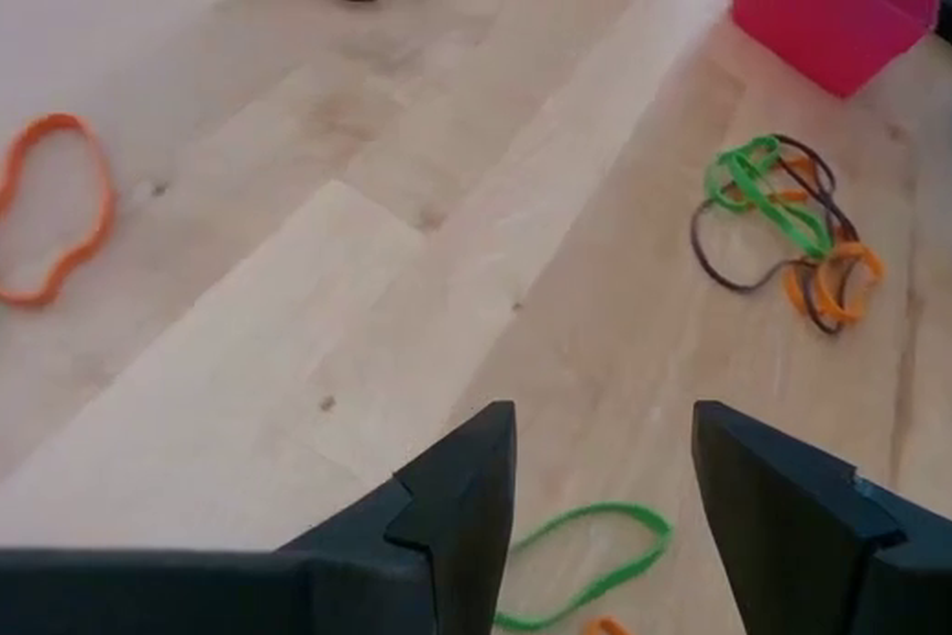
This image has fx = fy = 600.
distance from camera to the shallow red plastic basket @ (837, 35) ... 15.8 in
the shallow red plastic basket offset from gripper (L/R) ... right 7.2 in
